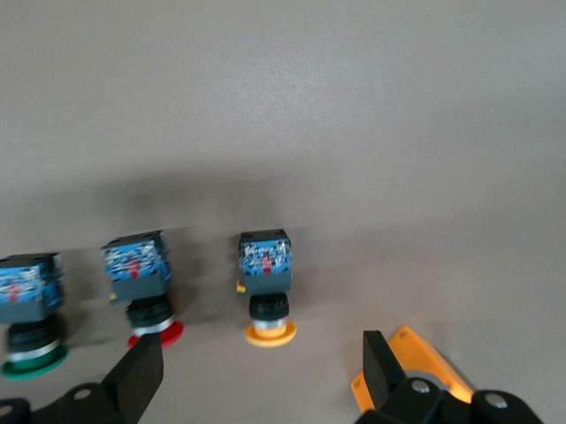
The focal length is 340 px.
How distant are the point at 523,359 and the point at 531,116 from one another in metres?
0.217

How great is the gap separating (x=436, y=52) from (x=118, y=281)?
0.894 feet

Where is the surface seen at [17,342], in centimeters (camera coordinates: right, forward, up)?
(-18.1, 22.9, -8.7)

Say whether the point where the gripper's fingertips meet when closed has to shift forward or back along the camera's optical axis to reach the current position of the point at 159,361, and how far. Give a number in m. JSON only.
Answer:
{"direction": "back", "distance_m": 0.020}

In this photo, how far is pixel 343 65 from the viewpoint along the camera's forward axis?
23.6 centimetres

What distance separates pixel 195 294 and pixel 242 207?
7.8cm

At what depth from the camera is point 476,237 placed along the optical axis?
0.910 ft

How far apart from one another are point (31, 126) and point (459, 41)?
0.299 m

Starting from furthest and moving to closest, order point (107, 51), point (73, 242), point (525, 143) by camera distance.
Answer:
point (525, 143) > point (73, 242) > point (107, 51)

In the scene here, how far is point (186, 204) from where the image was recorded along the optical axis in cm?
24.6

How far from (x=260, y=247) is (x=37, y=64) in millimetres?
183

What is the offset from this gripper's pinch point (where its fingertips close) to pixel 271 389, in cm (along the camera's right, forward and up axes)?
(0.0, 12.6, -9.1)

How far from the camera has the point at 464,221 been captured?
27.3cm

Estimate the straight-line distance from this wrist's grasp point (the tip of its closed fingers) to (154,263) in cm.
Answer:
10.9

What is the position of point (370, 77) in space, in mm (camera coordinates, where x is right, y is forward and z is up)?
(60, 240, 96)

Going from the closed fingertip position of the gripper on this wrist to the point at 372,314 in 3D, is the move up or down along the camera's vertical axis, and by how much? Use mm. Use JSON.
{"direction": "down", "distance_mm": 24}

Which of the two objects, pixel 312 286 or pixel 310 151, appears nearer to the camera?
pixel 310 151

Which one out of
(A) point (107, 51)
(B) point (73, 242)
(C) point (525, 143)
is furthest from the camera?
(C) point (525, 143)

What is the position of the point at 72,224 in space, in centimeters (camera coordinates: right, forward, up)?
(-15.0, 24.1, -0.8)

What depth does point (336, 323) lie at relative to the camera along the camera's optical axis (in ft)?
0.924

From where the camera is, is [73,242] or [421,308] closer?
[73,242]

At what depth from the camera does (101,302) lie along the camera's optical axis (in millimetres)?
256

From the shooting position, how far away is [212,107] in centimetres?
23.3

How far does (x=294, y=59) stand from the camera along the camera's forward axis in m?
0.232

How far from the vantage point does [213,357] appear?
0.907 feet

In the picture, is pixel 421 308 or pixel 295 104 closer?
pixel 295 104

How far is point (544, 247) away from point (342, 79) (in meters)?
0.222
